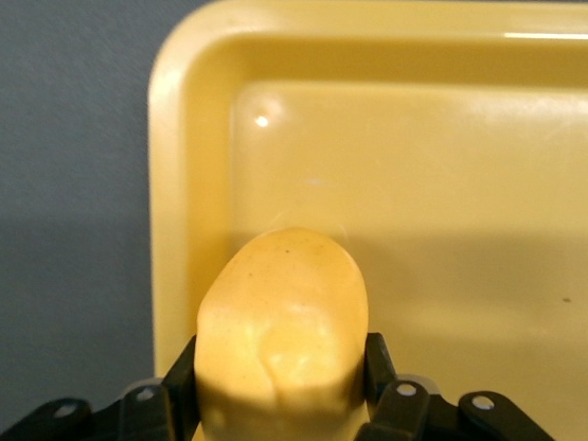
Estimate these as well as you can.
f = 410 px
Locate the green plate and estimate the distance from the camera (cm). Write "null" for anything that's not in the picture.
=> null
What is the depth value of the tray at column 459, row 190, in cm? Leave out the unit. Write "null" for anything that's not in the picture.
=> 17.7
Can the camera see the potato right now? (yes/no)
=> Yes
